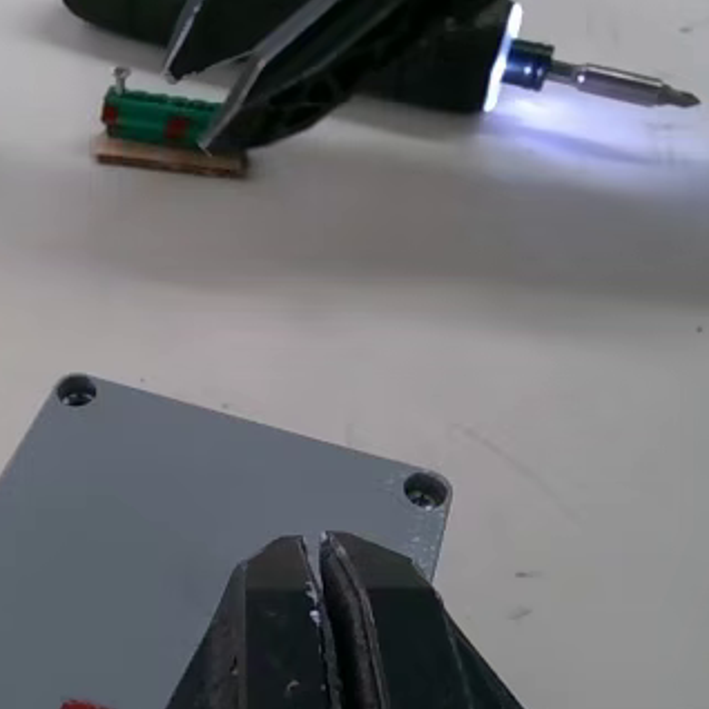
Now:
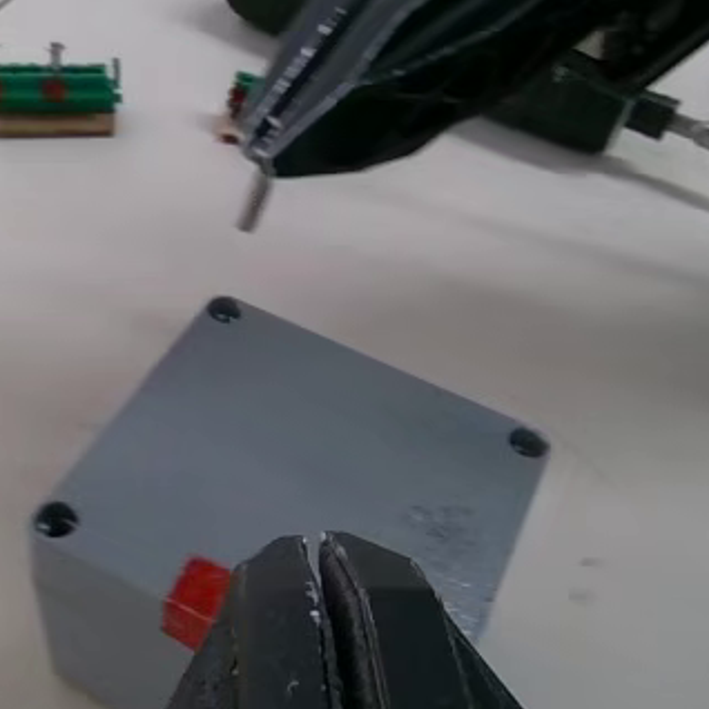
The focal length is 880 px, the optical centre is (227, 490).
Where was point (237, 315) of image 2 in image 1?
[91, 395]
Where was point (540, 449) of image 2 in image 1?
[440, 494]
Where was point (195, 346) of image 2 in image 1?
[46, 441]
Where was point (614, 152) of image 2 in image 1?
[493, 109]
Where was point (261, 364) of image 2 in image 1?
[124, 450]
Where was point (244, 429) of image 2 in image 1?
[110, 533]
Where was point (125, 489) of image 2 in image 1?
out of view
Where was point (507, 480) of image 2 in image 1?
[408, 540]
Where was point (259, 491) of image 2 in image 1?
[134, 606]
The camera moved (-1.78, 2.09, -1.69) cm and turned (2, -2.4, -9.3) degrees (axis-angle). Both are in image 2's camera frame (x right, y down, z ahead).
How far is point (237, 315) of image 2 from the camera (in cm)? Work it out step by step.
In image 1: (91, 395)
Lens distortion: small
Without the rotation = (91, 395) rotated by (-2, 2.4, 9.3) degrees = (143, 409)
Disparity in x = 143 - 237 = -94 px
Pixels from centre = 143 - 227 = -84 px
Depth = (focal length · move right - pixels from centre · move ahead) / disparity = (880 · (-1.78) - (-84) · (-1.69)) / (-94) = (-1566.4 - 141.96) / (-94) = -1708.36 / (-94) = 18.2 cm
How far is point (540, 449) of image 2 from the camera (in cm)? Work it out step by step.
In image 1: (440, 494)
Lens distortion: small
Without the rotation = (440, 494) rotated by (-2, 2.4, 9.3) degrees = (474, 563)
Disparity in y = 563 - 449 = 114 px
Pixels from centre = 563 - 490 = 73 px
Depth = (focal length · move down - pixels from centre · move ahead) / disparity = (880 · 2.09 - 73 · (-1.69)) / 114 = (1839.2 - (-123.37)) / 114 = 1962.57 / 114 = 17.2 cm
